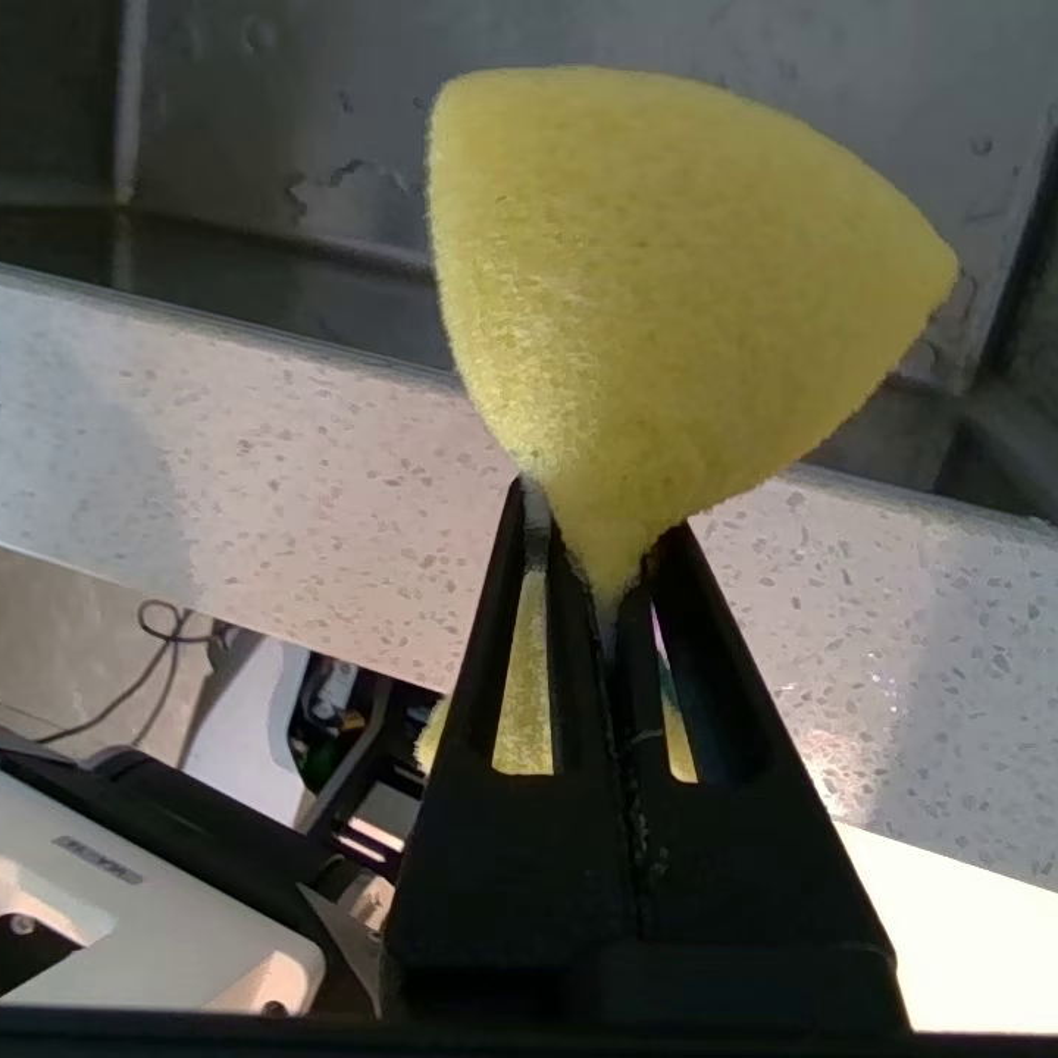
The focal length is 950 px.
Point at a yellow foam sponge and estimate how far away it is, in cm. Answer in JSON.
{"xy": [694, 274], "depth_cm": 10.2}
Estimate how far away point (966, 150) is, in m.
0.437
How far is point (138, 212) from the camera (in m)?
0.551
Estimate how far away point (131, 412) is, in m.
0.330
